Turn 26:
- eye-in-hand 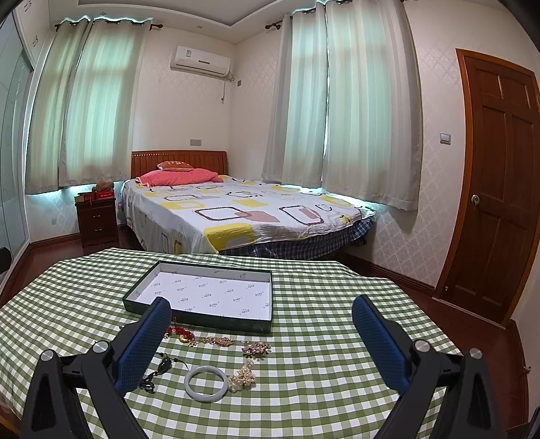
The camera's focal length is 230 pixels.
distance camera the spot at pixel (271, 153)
Roughly 2.41 m from the viewpoint.
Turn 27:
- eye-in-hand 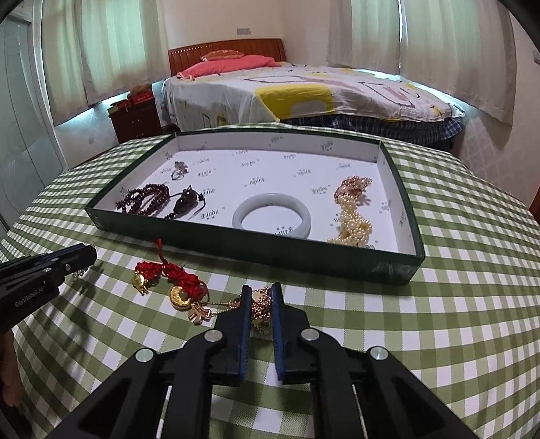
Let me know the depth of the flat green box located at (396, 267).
About 0.13 m from the camera.
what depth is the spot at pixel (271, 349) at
About 0.12 m from the camera.
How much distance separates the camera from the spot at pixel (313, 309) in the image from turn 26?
That's 0.49 m.
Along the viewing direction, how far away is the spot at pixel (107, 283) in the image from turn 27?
Somewhere near 0.16 m.
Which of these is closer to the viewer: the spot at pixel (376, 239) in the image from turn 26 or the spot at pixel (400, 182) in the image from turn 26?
The spot at pixel (400, 182) in the image from turn 26 is closest.
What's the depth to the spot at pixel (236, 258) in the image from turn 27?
The spot at pixel (236, 258) in the image from turn 27 sits about 0.17 m away.
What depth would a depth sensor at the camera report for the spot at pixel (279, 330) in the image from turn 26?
That's 0.41 m.
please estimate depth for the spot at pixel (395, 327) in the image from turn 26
I'd say 0.08 m.
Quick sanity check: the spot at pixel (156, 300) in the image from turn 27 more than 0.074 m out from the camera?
yes
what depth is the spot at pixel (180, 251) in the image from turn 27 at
Approximately 0.18 m.
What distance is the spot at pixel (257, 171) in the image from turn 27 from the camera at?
0.28 m from the camera.
